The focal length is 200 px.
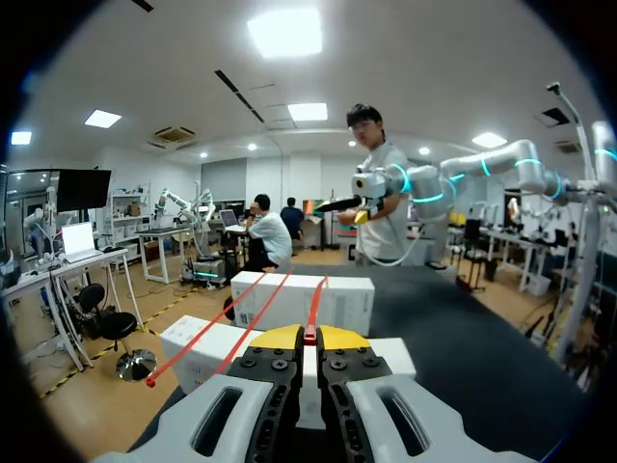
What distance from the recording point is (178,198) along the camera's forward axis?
2246 mm

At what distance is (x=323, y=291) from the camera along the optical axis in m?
0.366

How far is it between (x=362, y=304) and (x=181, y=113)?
11.771 ft

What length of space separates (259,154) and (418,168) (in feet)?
16.486

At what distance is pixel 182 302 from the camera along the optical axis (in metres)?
1.921

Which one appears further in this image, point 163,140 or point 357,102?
point 163,140

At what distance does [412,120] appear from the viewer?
2.861 meters

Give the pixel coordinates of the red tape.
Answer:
(316, 305)

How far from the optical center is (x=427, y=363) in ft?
0.878

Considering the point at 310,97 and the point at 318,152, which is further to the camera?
the point at 318,152

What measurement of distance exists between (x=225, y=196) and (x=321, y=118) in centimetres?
340.8

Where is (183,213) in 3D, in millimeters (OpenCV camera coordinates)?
(-1761, -341, 2373)

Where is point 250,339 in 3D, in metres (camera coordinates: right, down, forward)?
(-0.070, 0.112, 0.200)

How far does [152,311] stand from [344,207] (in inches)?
88.66

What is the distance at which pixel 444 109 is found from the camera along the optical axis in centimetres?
221.1

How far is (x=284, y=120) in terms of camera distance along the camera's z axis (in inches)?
127.73

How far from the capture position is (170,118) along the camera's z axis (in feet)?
7.558

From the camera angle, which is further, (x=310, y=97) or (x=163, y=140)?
(x=163, y=140)
